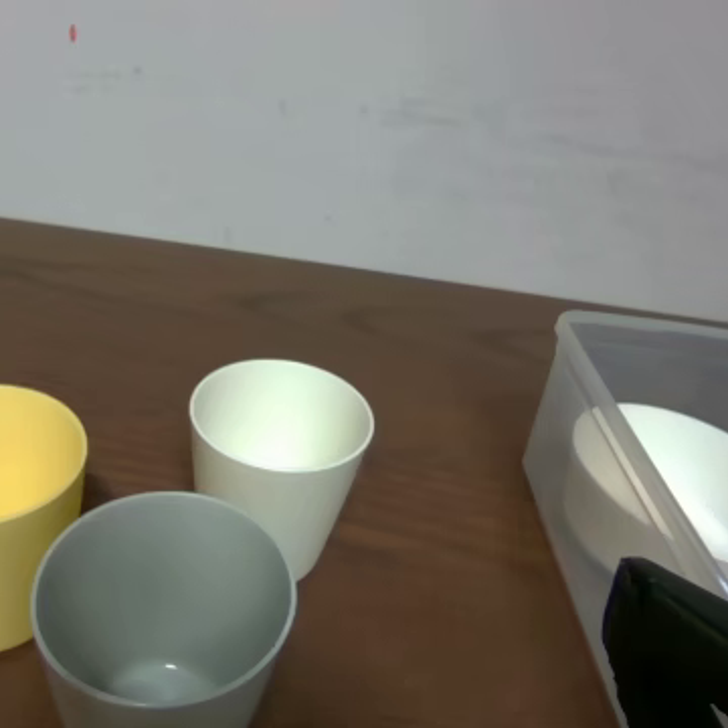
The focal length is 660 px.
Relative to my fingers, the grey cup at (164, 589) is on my left.
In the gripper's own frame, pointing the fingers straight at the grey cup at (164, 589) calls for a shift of 4.2 centimetres left and 10.8 centimetres down.
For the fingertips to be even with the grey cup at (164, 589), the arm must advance 10.9 centimetres.
